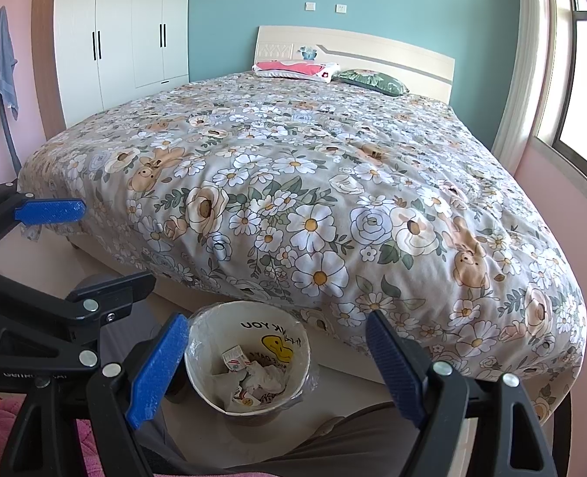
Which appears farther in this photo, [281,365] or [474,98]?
[474,98]

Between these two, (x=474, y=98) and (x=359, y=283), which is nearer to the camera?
(x=359, y=283)

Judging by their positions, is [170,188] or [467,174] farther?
[467,174]

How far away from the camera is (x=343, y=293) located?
0.37 metres

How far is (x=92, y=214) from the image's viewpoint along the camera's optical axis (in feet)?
1.68

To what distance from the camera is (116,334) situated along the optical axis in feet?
0.97

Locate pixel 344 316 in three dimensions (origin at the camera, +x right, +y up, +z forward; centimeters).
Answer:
(8.1, -12.1, 40.1)

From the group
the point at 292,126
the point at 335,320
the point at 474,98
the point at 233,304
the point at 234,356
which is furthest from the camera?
the point at 474,98

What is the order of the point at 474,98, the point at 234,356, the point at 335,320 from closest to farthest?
the point at 335,320
the point at 234,356
the point at 474,98

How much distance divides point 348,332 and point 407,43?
237.9 cm

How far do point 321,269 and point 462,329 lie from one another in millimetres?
243

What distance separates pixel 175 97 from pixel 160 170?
0.96 m

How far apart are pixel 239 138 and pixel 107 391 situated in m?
0.62

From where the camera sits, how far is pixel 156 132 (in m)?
0.63

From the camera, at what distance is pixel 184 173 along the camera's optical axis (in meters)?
0.45

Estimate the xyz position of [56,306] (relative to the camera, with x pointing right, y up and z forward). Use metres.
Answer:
(-0.093, -0.026, 0.071)

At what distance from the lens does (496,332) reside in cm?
30.6

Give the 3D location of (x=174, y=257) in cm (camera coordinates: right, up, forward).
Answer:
(-23.9, -3.7, 49.6)

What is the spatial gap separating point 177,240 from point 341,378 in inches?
23.48

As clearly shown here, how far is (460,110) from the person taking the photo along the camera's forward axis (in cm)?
181.9

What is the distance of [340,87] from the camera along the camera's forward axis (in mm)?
1616

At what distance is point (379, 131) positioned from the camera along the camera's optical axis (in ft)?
2.58

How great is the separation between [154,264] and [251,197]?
298mm
